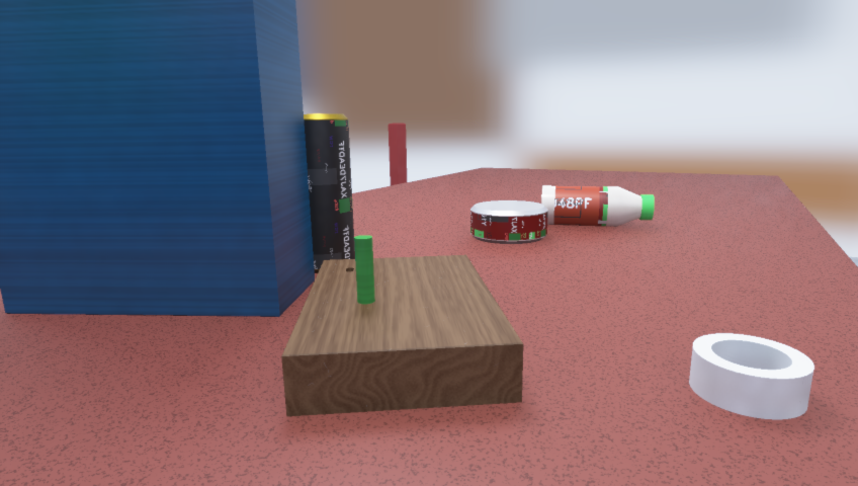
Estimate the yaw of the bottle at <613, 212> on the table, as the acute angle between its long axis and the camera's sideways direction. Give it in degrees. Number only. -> 15
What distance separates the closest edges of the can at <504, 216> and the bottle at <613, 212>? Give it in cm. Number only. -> 2
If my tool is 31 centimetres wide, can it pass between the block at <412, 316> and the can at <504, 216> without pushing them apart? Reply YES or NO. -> NO
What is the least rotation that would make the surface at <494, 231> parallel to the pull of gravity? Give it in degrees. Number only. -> 0
